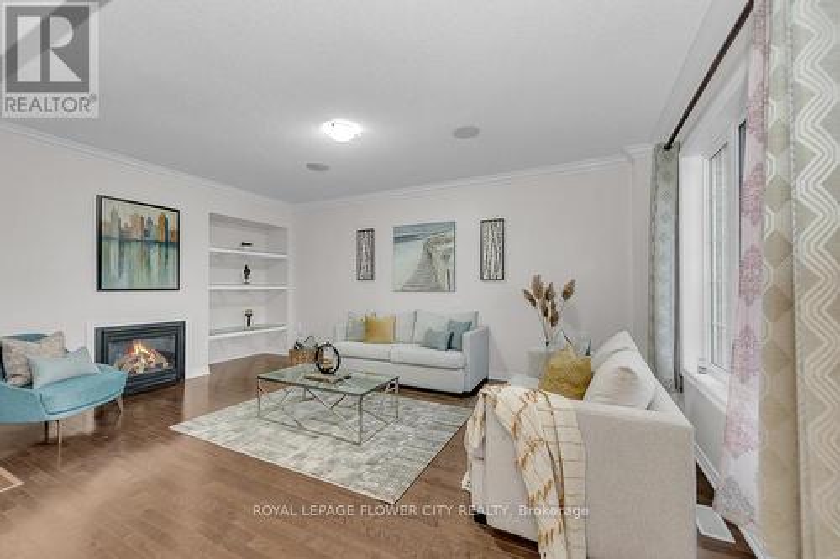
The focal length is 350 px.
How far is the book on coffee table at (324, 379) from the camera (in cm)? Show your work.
Endpoints: (303, 377), (351, 378)
Real size ~ 41.9 cm
Size in pixels = sqrt((351 - 303)**2 + (378 - 377)**2) = 48 px
Distance from the camera = focal length * real size / size in pixels = 350 * 41.9 / 48 = 305.5 cm
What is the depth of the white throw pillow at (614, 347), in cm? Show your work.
Endpoints: (591, 362), (635, 342)
Real size ~ 32.7 cm
Size in pixels = sqrt((635 - 591)**2 + (362 - 342)**2) = 48 px
Distance from the camera = focal length * real size / size in pixels = 350 * 32.7 / 48 = 238.4 cm
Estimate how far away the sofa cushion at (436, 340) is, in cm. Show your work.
Endpoints: (423, 337), (450, 341)
Real size ~ 32.4 cm
Size in pixels = sqrt((450 - 423)**2 + (341 - 337)**2) = 27 px
Distance from the camera = focal length * real size / size in pixels = 350 * 32.4 / 27 = 420.0 cm
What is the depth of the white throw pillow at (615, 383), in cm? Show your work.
Endpoints: (584, 394), (654, 394)
Real size ~ 32.1 cm
Size in pixels = 654 - 584 = 70 px
Distance from the camera = focal length * real size / size in pixels = 350 * 32.1 / 70 = 160.5 cm
